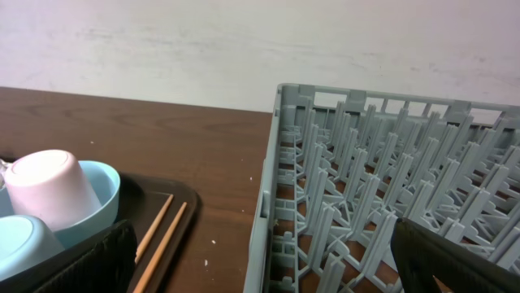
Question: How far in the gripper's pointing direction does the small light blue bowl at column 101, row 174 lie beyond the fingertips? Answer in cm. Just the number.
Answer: 20.0

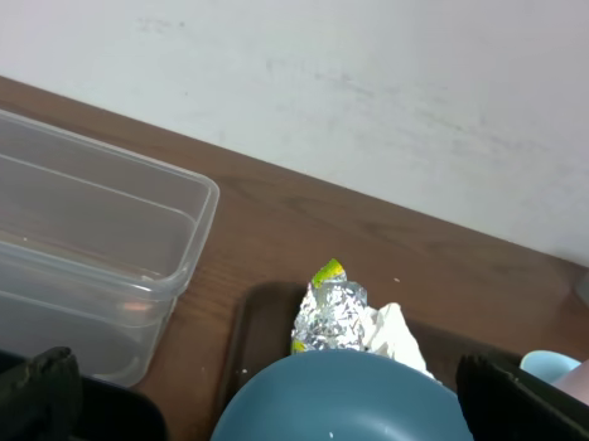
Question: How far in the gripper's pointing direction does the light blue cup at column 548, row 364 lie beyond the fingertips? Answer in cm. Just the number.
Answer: 18.3

